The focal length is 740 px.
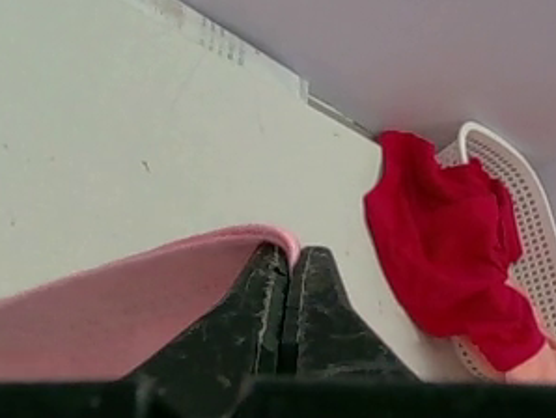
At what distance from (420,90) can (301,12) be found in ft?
0.702

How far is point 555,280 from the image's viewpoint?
1014 mm

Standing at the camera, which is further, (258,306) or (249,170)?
(249,170)

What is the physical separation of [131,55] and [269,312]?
1.986 feet

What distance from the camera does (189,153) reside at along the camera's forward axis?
2.239 feet

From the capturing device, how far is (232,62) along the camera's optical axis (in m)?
0.781

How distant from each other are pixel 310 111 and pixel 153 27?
22.4 centimetres

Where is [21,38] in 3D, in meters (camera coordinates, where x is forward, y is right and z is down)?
(0.593, -0.205, -0.137)

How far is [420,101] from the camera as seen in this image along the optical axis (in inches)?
37.27

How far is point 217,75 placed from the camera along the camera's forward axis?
754 millimetres

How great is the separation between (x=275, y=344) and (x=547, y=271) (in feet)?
3.310

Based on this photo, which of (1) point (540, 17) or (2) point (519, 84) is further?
(2) point (519, 84)

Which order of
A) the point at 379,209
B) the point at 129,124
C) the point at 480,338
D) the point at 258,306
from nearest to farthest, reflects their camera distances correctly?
the point at 258,306
the point at 129,124
the point at 480,338
the point at 379,209

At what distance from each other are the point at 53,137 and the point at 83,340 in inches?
15.40

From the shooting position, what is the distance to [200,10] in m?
0.790

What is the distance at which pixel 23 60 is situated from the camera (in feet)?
1.921

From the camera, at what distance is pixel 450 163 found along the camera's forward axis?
3.016 ft

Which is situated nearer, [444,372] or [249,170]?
[249,170]

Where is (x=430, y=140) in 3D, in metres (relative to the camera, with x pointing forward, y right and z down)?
(1.020, 0.215, -0.096)

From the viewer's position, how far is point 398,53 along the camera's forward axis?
86.1 cm

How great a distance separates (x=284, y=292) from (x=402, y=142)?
0.858 m

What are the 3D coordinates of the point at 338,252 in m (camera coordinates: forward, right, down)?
(0.788, 0.066, 0.047)

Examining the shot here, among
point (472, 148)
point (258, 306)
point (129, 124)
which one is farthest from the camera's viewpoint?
point (472, 148)
